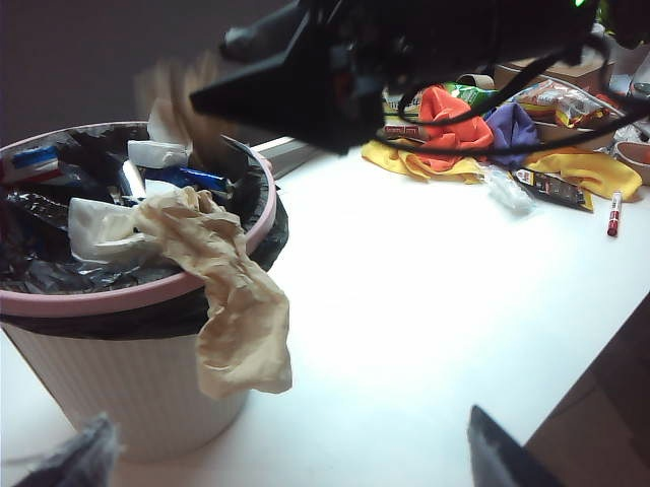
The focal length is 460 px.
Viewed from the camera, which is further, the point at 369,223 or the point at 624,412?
the point at 624,412

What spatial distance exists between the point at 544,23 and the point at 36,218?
359 mm

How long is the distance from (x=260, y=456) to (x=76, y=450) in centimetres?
42.6

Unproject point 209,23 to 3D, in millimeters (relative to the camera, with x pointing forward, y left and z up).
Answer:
(737, 197, 352)

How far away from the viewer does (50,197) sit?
1.178 feet

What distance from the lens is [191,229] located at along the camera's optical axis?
296mm

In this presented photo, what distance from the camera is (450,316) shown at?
0.641 metres

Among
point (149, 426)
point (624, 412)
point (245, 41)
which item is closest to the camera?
point (245, 41)

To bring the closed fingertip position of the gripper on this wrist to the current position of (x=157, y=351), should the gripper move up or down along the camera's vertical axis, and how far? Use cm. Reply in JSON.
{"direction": "down", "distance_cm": 4.0}

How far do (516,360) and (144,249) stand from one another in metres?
0.479

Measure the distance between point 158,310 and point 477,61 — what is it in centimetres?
24.0

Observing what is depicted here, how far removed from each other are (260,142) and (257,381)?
74.5cm

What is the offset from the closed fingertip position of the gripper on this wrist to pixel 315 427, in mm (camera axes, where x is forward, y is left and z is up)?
(405, 11, -160)

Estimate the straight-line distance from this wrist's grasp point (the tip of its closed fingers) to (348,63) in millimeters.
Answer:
161

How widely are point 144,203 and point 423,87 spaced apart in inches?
7.50

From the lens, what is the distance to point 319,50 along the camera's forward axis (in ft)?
0.702

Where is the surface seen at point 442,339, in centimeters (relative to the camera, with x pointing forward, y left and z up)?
(60.8, -14.3, -12.5)

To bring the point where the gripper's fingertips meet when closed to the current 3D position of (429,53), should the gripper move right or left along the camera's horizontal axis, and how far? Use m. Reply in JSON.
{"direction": "right", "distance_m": 0.058}

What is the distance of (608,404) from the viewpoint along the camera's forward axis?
55.80 inches

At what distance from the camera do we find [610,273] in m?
0.735

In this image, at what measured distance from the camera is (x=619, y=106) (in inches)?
42.25

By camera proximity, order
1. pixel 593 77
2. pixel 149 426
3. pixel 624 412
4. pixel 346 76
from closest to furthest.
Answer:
pixel 346 76
pixel 149 426
pixel 593 77
pixel 624 412

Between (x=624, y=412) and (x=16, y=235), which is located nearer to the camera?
(x=16, y=235)

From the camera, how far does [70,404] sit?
375 mm

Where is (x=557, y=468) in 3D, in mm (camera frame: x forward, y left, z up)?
(1255, -605, -607)

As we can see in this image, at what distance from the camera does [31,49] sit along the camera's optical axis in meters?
0.591

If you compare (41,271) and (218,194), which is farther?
(218,194)
